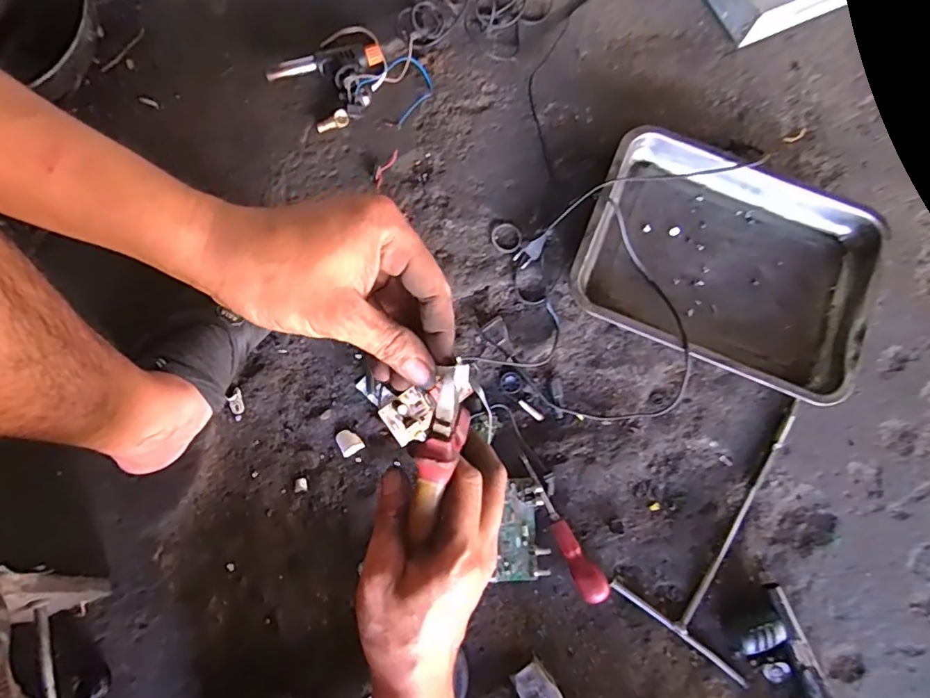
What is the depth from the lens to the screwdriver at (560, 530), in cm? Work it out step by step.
Opposite edges: (519, 456), (609, 593)
Real size across the view ≈ 18.7 cm
Apparent size = √((609 - 519)² + (593 - 456)²) = 164 px
Focal length ≈ 530 px
Depth = focal length × real size / apparent size = 530 × 18.7 / 164 = 60.4 cm
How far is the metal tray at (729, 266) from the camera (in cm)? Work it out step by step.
Opposite edges: (593, 209), (867, 317)
Real size across the view ≈ 37.1 cm
Apparent size = √((867 - 593)² + (317 - 209)²) = 295 px
Depth = focal length × real size / apparent size = 530 × 37.1 / 295 = 66.7 cm
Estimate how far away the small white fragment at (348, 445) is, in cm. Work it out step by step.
Opposite edges: (340, 431), (354, 454)
Real size across the view ≈ 3.3 cm
Apparent size = √((354 - 340)² + (454 - 431)²) = 27 px
Depth = focal length × real size / apparent size = 530 × 3.3 / 27 = 64.8 cm
